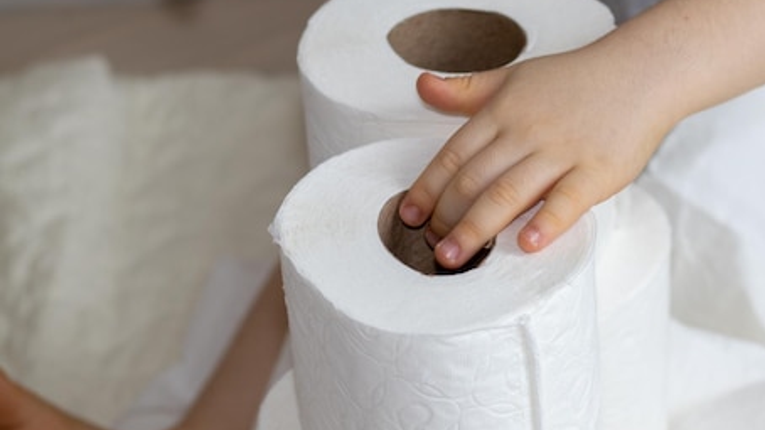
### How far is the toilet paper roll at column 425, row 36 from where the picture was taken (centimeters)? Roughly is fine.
approx. 86 cm

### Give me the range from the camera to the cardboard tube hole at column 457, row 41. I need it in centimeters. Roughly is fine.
approx. 86 cm

